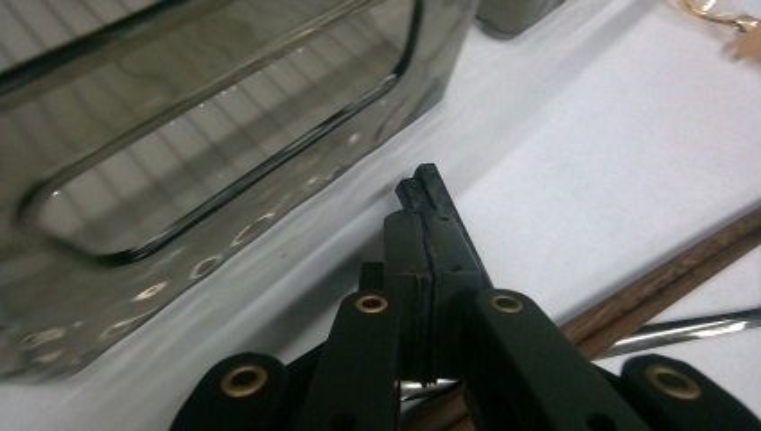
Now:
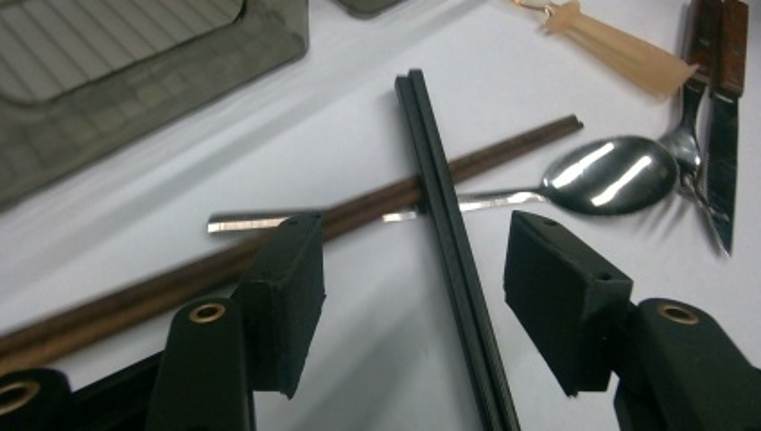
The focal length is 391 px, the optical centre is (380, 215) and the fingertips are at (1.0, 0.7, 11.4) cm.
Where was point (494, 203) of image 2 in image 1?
[716, 333]
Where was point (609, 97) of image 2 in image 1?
out of view
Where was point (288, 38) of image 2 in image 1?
[430, 88]
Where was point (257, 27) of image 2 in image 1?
[410, 86]
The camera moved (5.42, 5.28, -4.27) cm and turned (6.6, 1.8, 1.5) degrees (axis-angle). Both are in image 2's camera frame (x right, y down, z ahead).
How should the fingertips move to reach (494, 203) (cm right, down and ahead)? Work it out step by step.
In image 1: (716, 333)
Lens distortion: small
Without the rotation = (716, 333) rotated by (-6.6, -1.8, -1.5) degrees = (712, 371)
Disparity in x = 712 - 494 = 218 px
Pixels from centre = 712 - 380 = 332 px
Depth = (focal length * move right - pixels from centre * move ahead) / disparity = (391 * 5.42 - 332 * (-4.27)) / 218 = (2119.22 - (-1417.64)) / 218 = 3536.86 / 218 = 16.2 cm
Right of the camera = (x - centre x) * depth / focal length = (494 - 380) * 16.2 / 391 = 4.7 cm
Down from the camera = (y - centre y) * depth / focal length = (203 - 215) * 16.2 / 391 = -0.5 cm
From the fingertips = (right, down, depth) - fingertips = (4.7, -0.5, 16.2) - (1.0, 0.7, 11.4) = (3.7, -1.2, 4.8) cm
Between the fingers? no
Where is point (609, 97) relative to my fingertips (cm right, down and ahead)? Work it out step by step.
In image 1: out of view, so can't triangulate
Estimated depth: about 20.7 cm
Right of the camera = (x - centre x) * depth / focal length = (609 - 380) * 20.7 / 391 = 12.1 cm
Down from the camera = (y - centre y) * depth / focal length = (97 - 215) * 20.7 / 391 = -6.2 cm
From the fingertips = (right, down, depth) - fingertips = (12.1, -6.2, 20.7) - (1.0, 0.7, 11.4) = (11.1, -6.9, 9.3) cm
Between the fingers? no
